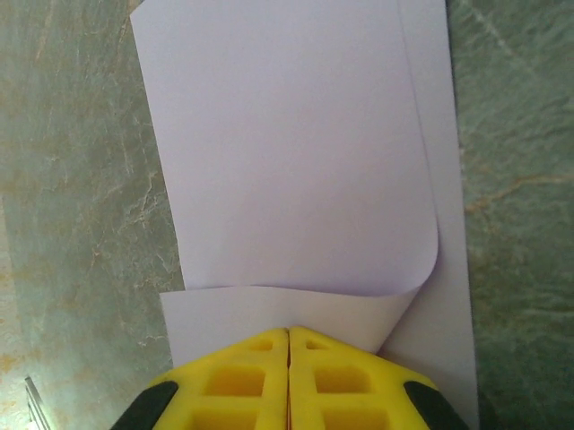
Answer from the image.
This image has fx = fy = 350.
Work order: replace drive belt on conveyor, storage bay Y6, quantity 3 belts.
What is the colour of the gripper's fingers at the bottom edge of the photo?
The gripper's fingers are mainly yellow.

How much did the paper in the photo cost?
The photo cannot show that.

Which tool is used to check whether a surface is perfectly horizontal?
A spirit level.

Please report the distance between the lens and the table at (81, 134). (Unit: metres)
0.212 metres

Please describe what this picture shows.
The picture shows a yellow gripper at a partly folded or curled sheet of white paper, with more paper beneath it, on a mottled green-grey surface.

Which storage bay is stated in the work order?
Bay Y6.

